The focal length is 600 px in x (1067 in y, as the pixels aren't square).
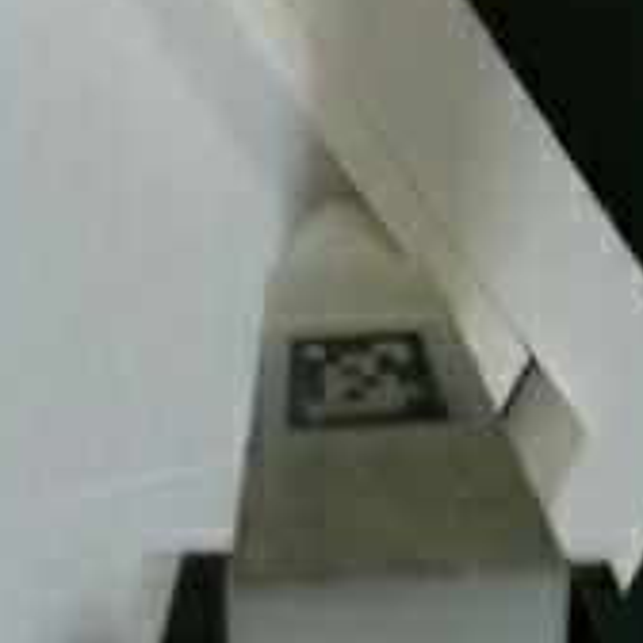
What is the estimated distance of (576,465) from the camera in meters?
0.121

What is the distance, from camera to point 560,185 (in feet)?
0.368

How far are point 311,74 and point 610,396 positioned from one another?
0.225 ft

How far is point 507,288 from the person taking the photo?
0.379ft

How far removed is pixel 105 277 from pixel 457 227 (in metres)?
0.082

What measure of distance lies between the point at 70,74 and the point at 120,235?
0.074 ft

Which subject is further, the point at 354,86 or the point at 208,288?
the point at 208,288

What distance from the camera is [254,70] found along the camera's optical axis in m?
0.134

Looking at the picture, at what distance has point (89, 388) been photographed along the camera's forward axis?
0.147 metres

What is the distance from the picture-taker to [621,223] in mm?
142

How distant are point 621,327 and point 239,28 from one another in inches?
3.41

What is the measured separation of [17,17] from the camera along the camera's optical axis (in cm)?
13.3

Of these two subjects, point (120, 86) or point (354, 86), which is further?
point (120, 86)

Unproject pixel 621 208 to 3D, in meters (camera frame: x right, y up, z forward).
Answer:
(0.071, 0.015, 0.141)

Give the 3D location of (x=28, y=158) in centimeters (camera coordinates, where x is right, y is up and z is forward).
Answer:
(-6.6, 2.1, 13.8)

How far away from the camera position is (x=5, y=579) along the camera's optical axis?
155mm

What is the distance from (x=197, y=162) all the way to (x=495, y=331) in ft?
0.227

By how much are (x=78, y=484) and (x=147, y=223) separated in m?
0.041

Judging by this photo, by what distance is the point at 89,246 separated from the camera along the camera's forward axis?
0.463ft

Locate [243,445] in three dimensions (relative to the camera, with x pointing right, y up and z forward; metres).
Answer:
(-0.019, -0.017, 0.149)

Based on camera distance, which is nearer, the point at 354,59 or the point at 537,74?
the point at 354,59
